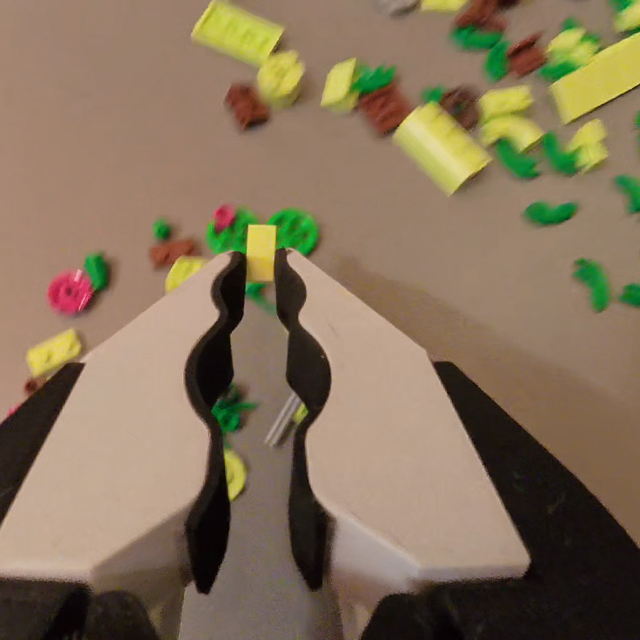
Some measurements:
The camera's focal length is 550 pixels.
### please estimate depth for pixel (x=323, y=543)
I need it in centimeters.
7.3 cm

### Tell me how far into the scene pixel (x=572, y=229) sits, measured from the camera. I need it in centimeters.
21.1 cm

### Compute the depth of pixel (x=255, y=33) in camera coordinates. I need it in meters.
0.215 m

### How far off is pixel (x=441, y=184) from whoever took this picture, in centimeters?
21.0 cm

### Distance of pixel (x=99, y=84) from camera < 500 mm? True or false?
true

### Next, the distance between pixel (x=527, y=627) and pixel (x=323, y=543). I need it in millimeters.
25 mm

